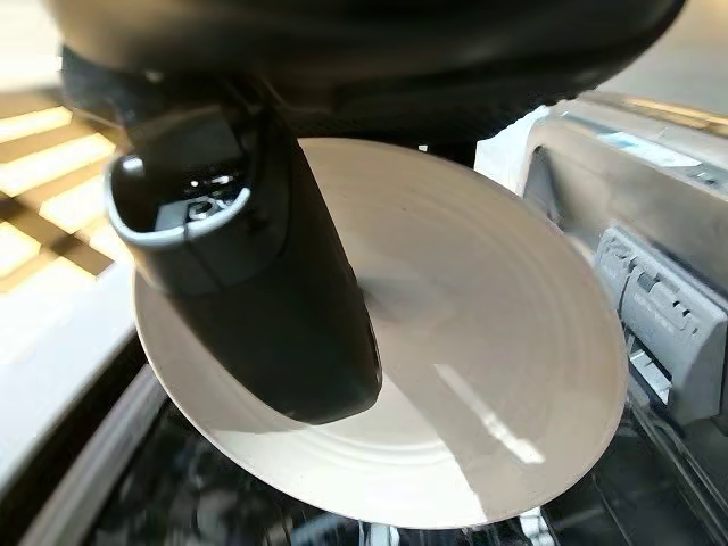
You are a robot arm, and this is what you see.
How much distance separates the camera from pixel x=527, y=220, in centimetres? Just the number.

10.4

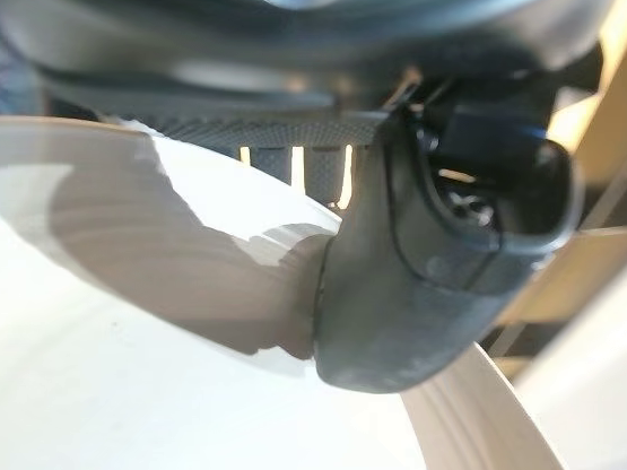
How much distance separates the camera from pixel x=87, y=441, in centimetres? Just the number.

8.0

